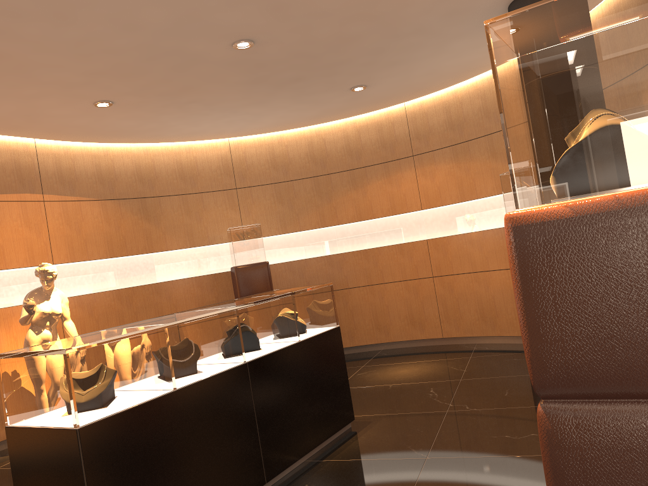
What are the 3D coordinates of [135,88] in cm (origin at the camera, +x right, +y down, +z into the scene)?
(-179, -147, 535)

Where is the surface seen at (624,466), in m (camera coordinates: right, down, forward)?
(0.71, 0.53, 1.32)

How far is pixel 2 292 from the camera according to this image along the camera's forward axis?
5987 mm

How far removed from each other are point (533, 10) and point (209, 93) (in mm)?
4848

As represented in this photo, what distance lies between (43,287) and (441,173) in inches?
193

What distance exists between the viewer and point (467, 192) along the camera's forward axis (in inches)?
283

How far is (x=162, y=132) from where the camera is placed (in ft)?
23.2

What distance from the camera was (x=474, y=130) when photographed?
7018 mm

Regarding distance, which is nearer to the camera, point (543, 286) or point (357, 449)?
point (543, 286)

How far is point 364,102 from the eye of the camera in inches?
283

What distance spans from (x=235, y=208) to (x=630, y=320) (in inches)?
277

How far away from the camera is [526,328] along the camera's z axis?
4.67 ft

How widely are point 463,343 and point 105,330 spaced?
5241 mm

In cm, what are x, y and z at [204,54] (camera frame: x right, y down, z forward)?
(-102, -160, 478)

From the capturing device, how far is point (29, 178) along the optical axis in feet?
21.1

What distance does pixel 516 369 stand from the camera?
570 centimetres

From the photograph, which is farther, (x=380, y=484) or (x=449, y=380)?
(x=449, y=380)

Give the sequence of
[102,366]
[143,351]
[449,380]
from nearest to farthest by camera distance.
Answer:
1. [102,366]
2. [143,351]
3. [449,380]

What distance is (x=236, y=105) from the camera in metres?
6.44

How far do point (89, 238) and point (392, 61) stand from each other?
420 cm

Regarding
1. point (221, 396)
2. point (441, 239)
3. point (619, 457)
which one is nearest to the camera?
point (619, 457)

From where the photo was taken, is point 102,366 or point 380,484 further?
point 380,484

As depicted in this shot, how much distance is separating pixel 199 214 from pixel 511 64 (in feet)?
22.2
